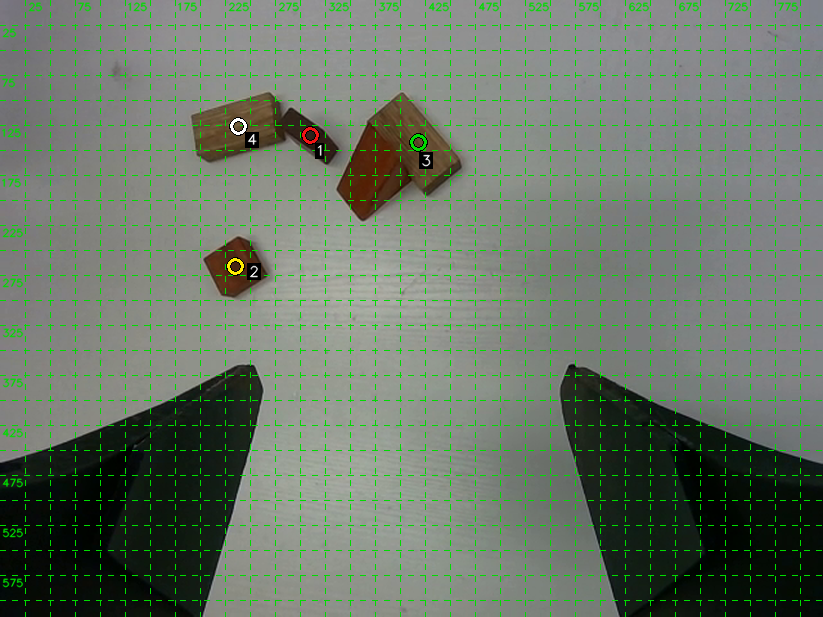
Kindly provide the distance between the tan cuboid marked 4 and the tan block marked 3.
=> 0.121 m
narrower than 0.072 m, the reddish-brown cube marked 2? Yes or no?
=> Yes
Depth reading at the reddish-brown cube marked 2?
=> 0.325 m
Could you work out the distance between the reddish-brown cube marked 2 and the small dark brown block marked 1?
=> 0.095 m
